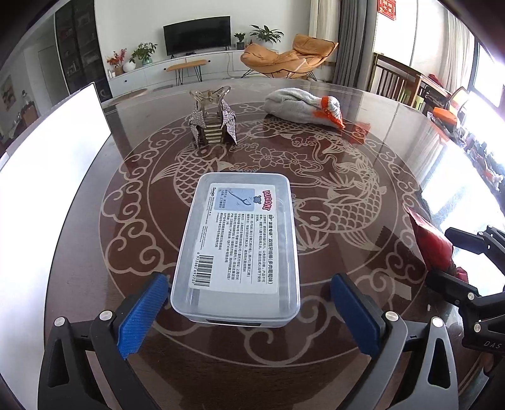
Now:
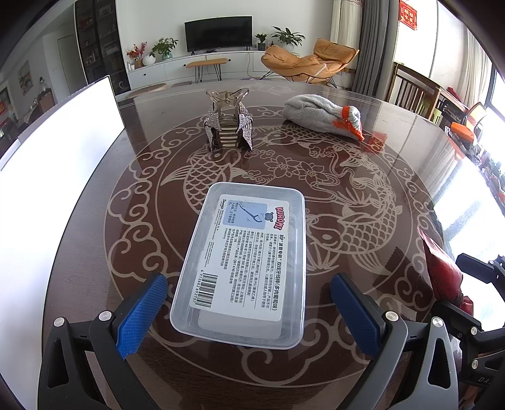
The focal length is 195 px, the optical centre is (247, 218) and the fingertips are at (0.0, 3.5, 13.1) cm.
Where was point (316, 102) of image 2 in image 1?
[295, 95]
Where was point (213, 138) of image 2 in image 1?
[198, 135]
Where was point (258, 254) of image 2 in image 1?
[250, 233]
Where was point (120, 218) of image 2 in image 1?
[114, 218]
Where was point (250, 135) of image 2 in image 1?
[234, 130]
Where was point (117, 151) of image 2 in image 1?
[106, 155]
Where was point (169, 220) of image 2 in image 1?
[161, 215]
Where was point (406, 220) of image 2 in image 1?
[391, 199]
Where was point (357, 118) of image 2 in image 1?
[336, 107]
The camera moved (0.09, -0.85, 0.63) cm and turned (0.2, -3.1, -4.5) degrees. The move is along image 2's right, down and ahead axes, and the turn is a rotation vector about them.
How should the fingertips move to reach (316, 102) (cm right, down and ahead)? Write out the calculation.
In image 1: (295, 95)
Lens distortion: too large to triangulate
Depth by eye ≈ 18.7 cm
Right of the camera ≈ 8.0 cm
Down from the camera ≈ -13.5 cm
From the fingertips = (right, down, depth) - fingertips = (8.0, -13.5, 18.7) - (0.0, 3.5, 13.1) = (8.0, -17.0, 5.6) cm
Between the fingers? no
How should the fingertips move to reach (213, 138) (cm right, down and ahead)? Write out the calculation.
In image 1: (198, 135)
Lens distortion: small
Without the rotation = (198, 135) rotated by (-0.2, 3.1, 4.5) degrees = (216, 134)
Parallax in y = 134 - 138 = -4 px, too small to triangulate
Depth by eye ≈ 18.9 cm
Right of the camera ≈ -3.6 cm
Down from the camera ≈ -8.4 cm
From the fingertips = (right, down, depth) - fingertips = (-3.6, -8.4, 18.9) - (0.0, 3.5, 13.1) = (-3.6, -11.9, 5.8) cm
Between the fingers? no
